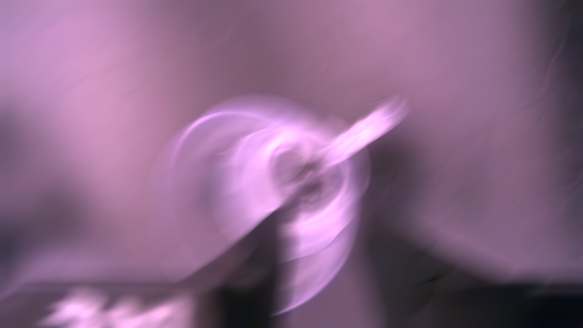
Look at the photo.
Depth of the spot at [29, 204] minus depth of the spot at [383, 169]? around 9.1 cm
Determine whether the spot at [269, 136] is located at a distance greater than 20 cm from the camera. no
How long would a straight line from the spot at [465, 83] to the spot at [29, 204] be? around 35.4 cm
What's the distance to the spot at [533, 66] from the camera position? around 14.5 cm
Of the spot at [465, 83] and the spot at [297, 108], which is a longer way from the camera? the spot at [297, 108]
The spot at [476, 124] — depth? around 15.4 cm
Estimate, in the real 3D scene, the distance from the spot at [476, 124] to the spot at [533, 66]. around 3.7 cm
